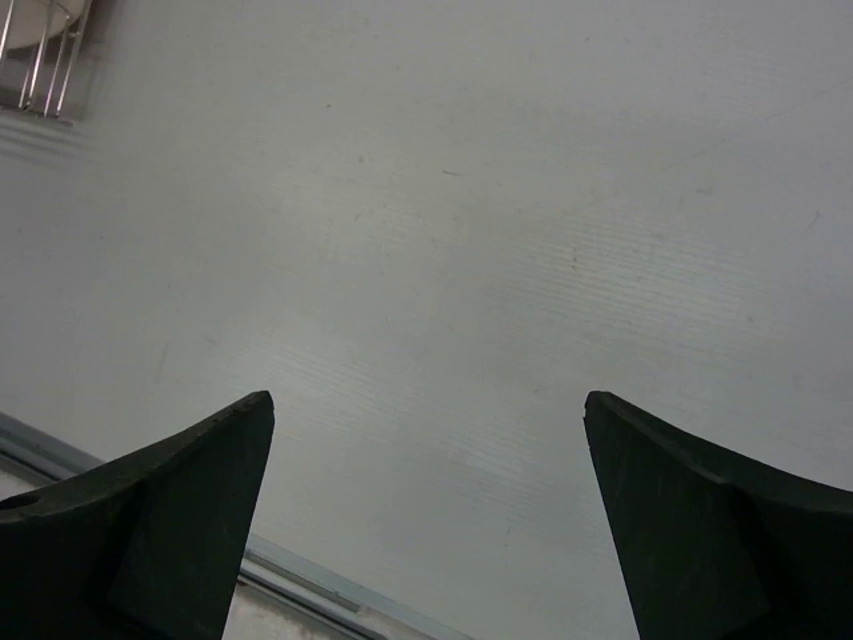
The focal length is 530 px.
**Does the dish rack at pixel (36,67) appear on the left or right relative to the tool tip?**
left

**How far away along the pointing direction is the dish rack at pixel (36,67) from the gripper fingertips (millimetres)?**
322

